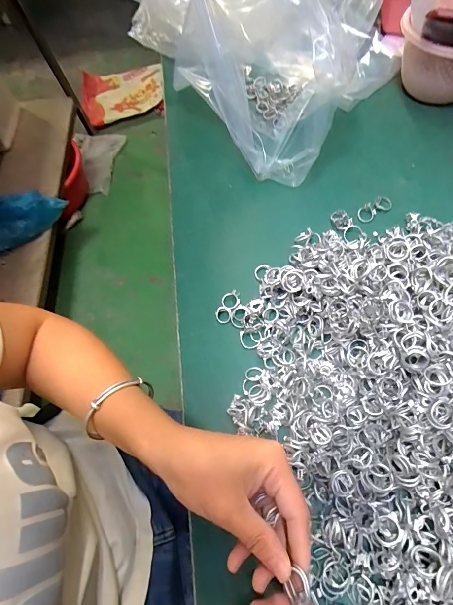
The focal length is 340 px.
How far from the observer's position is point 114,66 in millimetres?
1866

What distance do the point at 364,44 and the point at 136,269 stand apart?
3.448 ft

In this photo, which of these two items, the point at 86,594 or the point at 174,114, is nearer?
the point at 86,594

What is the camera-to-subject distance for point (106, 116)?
65.65 inches

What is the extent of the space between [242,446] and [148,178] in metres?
1.557

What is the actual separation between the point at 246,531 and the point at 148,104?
5.982ft

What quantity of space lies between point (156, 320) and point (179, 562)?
1.003 m

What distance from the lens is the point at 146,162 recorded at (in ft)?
5.121

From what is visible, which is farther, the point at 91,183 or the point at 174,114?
the point at 91,183

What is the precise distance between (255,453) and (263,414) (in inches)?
4.06

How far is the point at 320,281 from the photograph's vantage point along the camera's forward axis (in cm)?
32.9

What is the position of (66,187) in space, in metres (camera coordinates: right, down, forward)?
(-0.579, -0.416, 1.353)

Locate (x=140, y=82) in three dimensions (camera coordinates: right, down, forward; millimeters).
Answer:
(-380, -1006, 1685)

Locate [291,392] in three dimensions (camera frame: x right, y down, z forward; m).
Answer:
(0.065, 0.088, 0.314)

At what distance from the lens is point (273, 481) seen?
0.677 ft

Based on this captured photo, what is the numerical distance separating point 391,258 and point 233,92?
284 mm

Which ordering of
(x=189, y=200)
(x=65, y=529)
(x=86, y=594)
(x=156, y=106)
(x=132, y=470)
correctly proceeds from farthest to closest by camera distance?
(x=156, y=106) → (x=189, y=200) → (x=132, y=470) → (x=86, y=594) → (x=65, y=529)

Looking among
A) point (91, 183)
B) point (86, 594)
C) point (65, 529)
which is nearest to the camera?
point (65, 529)

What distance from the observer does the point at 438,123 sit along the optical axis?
1.635 feet

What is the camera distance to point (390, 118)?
0.512 m

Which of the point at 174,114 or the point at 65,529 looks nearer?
the point at 65,529

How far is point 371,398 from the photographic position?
0.292 metres

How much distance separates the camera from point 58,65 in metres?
1.866
